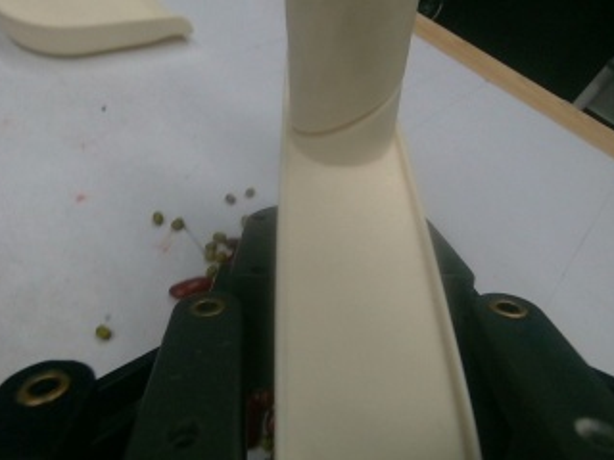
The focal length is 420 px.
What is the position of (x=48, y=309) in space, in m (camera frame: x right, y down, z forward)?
(-0.091, 0.028, 0.145)

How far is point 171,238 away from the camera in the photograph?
17.6cm

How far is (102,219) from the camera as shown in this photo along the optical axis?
0.174m

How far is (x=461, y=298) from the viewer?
3.13 inches

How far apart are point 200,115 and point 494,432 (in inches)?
8.35

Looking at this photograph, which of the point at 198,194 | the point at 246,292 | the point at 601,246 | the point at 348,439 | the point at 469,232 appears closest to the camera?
the point at 348,439

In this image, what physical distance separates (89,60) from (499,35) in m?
1.706

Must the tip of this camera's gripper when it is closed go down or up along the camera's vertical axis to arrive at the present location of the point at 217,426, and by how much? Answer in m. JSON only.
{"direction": "down", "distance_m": 0.017}

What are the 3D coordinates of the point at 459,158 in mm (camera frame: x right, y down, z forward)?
(97, -46, 265)

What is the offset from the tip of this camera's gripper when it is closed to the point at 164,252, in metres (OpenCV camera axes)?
(-0.066, 0.003, 0.058)

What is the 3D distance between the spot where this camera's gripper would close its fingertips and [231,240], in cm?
8.1

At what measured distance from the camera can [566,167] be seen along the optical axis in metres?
0.288

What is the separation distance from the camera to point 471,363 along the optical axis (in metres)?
0.071

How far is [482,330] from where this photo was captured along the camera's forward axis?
0.068 metres

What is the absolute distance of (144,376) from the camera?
0.233 feet

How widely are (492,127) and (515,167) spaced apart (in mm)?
42

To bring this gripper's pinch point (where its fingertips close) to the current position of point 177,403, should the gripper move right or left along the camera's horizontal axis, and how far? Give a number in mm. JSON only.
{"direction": "left", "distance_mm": 24}

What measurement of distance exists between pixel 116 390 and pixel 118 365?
0.271ft

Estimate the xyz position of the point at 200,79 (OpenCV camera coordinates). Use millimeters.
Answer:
(-65, -92, 252)

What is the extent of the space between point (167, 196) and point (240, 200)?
0.109 feet

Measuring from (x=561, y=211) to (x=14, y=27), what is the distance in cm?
32.9

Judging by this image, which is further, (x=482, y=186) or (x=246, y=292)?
(x=482, y=186)

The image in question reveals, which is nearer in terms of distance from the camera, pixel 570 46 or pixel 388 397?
pixel 388 397

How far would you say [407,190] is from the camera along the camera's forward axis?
92 millimetres

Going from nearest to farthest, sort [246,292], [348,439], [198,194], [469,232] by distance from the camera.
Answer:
[348,439] → [246,292] → [198,194] → [469,232]

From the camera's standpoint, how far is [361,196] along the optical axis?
0.092m

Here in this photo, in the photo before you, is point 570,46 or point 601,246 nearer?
point 601,246
